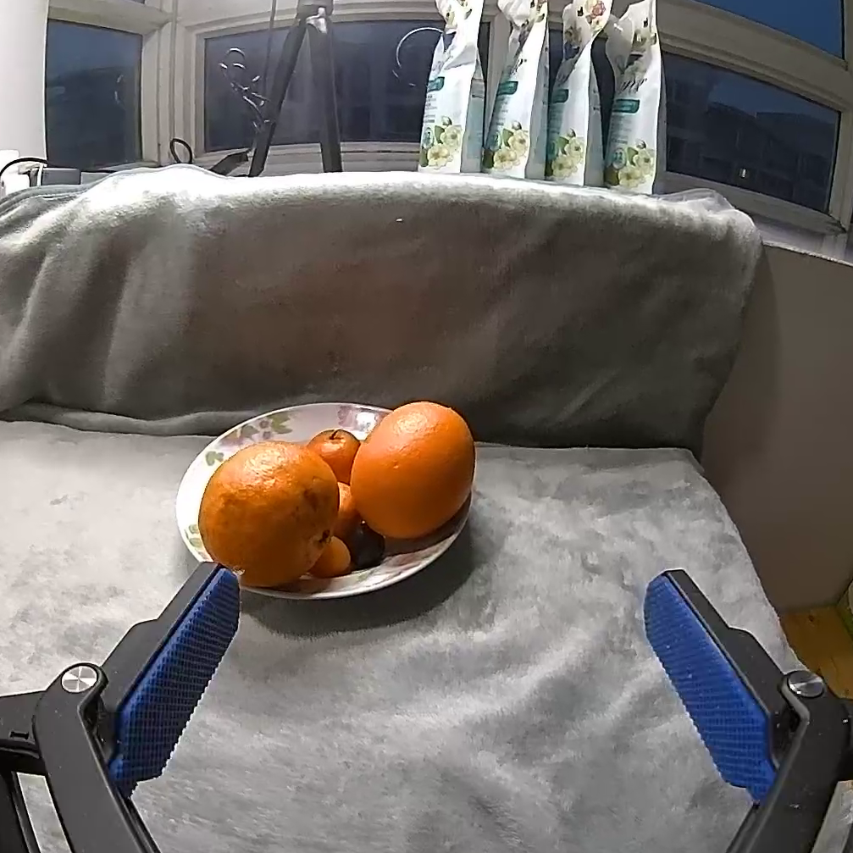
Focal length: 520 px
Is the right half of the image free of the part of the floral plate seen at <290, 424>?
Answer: yes
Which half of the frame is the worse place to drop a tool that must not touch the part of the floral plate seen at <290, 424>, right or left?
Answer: left
